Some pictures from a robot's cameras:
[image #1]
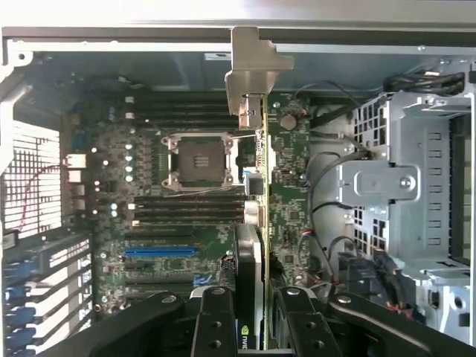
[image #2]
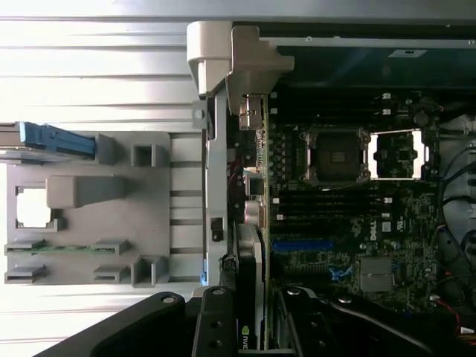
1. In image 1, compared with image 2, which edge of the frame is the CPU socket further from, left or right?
right
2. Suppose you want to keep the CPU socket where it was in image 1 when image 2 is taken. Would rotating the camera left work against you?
yes
